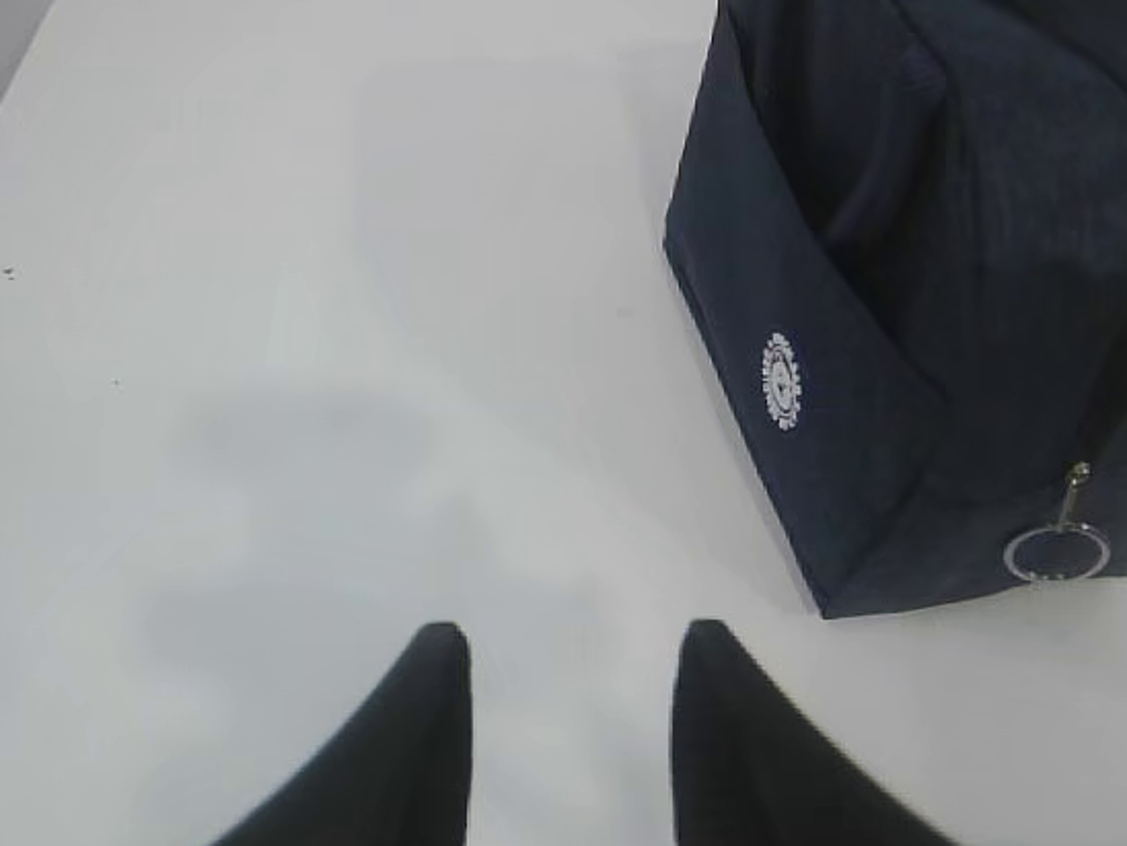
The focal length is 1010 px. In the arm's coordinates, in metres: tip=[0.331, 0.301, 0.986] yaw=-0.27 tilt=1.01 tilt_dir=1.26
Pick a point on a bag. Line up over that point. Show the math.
Bag: pixel (963, 276)
Where the gripper would land: below the image
Offset right in the image ≈ 0.099 m
Offset up in the image ≈ 0.131 m
Image right, in the arm's axes = (cos(yaw), sin(yaw)) = (cos(-0.27), sin(-0.27)) = (0.964, -0.267)
Image up, in the arm's axes = (-sin(yaw), cos(yaw)) = (0.267, 0.964)
Move = offset right × image right + offset up × image up = 0.099 × (0.964, -0.267) + 0.131 × (0.267, 0.964) = (0.130, 0.100) m
Target = tip + move = (0.331, 0.301) + (0.130, 0.100) = (0.461, 0.401) m
Distance to move = √(0.130² + 0.100²) = 0.164 m
Lined up before the move (within 0.02 m)? 0.164 ≥ 0.02, so no
